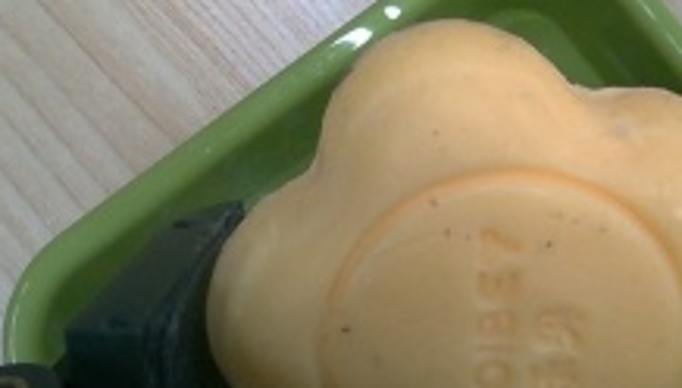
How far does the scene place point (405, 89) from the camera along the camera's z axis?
64 millimetres

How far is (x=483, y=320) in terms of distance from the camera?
0.193ft

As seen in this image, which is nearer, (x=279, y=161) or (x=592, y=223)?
(x=592, y=223)

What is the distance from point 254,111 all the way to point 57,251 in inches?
1.58

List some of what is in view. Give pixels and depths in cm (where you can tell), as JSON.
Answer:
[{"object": "green rectangular plastic soap dish", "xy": [154, 229]}, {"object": "orange flower-shaped soap bar", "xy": [492, 283], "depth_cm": 5.8}]

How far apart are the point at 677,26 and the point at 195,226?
0.092m

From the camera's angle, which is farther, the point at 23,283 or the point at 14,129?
the point at 14,129

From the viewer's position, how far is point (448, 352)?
60mm

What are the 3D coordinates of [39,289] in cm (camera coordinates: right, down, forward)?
(-4.9, 1.6, 11.8)

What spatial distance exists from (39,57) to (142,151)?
0.106ft

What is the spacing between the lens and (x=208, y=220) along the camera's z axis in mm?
91

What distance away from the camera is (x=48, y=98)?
0.162 meters

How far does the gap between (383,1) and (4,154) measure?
0.093 metres

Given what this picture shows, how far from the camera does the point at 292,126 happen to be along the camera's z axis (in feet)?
0.413

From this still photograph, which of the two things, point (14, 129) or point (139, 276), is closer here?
point (139, 276)

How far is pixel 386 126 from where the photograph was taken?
2.52 inches

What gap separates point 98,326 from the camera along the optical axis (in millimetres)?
68

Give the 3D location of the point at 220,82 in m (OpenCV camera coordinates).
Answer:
(-0.027, -0.025, 0.160)
